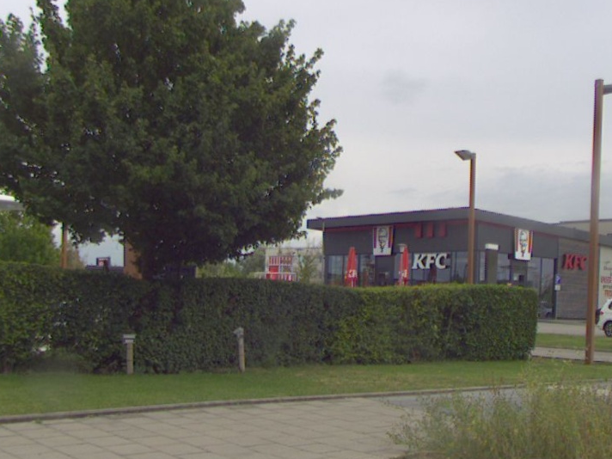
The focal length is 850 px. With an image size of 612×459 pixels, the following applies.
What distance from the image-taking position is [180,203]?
1104 centimetres

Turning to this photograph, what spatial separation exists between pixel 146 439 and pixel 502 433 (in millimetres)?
2835

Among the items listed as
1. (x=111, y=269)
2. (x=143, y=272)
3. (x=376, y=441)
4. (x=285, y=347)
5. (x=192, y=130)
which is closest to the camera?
(x=376, y=441)

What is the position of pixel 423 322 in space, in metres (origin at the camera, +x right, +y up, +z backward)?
(2.25, -1.73, -16.45)

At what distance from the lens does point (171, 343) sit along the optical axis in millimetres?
12278

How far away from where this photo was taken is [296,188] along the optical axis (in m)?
11.3

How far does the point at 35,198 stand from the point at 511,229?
156ft

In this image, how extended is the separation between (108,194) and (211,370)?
3.15m

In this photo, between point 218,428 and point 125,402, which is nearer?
point 218,428

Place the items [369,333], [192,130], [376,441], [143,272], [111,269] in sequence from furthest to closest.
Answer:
[369,333]
[143,272]
[111,269]
[192,130]
[376,441]

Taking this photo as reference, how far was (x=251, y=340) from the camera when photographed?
13988mm

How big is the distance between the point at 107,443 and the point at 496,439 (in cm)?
309

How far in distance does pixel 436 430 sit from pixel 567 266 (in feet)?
182

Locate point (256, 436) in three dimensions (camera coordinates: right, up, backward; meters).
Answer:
(-0.42, -1.71, -7.21)

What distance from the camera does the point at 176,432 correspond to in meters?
7.14

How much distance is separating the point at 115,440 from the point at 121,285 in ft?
17.3

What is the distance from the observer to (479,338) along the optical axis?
1715 cm

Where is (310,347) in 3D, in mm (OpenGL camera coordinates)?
(85, -1939, -14461)

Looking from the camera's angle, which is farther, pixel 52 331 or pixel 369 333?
pixel 369 333

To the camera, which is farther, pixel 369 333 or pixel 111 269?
pixel 369 333

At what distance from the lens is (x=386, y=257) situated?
59.7 metres

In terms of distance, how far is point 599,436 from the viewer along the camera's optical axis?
6.27m

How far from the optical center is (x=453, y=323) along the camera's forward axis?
17023 mm
